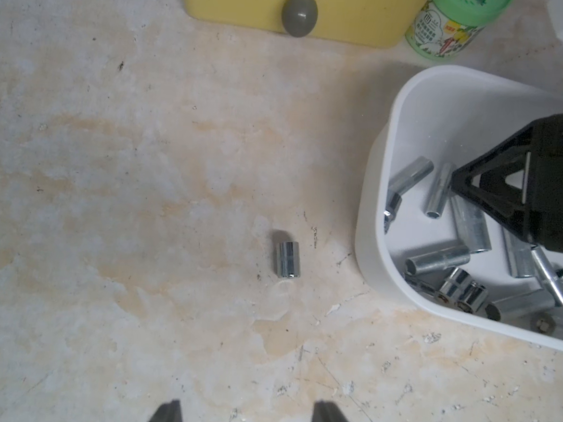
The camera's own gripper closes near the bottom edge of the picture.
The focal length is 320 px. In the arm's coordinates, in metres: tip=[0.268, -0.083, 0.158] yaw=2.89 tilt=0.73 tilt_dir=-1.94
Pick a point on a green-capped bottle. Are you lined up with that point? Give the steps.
Green-capped bottle: at (461, 6)
Spot straight below the gripper: (234, 362)
Offset right in the picture ≈ 0.173 m
Offset up in the picture ≈ 0.252 m
Picture right, in the arm's axes = (cos(yaw), sin(yaw)) = (cos(2.89), sin(2.89)) = (-0.969, 0.249)
Picture up, in the arm's axes = (-sin(yaw), cos(yaw)) = (-0.249, -0.969)
Move = offset right * picture right + offset up * picture up = 0.173 * (-0.969, 0.249) + 0.252 * (-0.249, -0.969) = (-0.230, -0.201) m
Goal = tip + move = (0.268, -0.083) + (-0.230, -0.201) = (0.038, -0.284) m
Length of the move = sqrt((-0.230)^2 + (-0.201)^2) = 0.305 m
Lined up (within 0.02 m)? 0.305 >= 0.02, so no
